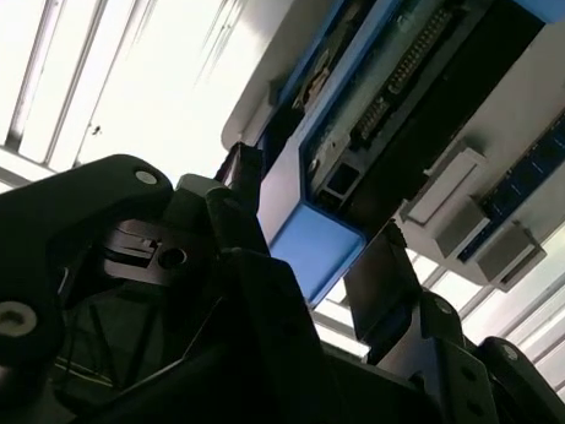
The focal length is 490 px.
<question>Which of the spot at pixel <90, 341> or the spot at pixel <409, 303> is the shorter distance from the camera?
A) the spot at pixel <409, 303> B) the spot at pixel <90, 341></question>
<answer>A) the spot at pixel <409, 303></answer>
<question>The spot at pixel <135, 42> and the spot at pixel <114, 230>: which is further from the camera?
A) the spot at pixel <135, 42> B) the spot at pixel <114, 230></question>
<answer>A) the spot at pixel <135, 42></answer>
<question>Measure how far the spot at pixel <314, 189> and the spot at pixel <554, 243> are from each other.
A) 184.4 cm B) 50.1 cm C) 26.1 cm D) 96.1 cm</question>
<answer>C) 26.1 cm</answer>
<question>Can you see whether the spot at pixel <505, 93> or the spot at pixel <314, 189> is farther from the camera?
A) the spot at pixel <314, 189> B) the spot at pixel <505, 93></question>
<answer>B) the spot at pixel <505, 93></answer>
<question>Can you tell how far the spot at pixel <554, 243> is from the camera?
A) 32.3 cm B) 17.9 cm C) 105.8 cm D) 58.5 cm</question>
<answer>A) 32.3 cm</answer>
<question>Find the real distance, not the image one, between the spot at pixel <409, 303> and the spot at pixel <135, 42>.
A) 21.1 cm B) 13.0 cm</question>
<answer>A) 21.1 cm</answer>
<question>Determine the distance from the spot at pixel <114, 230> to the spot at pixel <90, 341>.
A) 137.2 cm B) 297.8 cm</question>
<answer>A) 137.2 cm</answer>
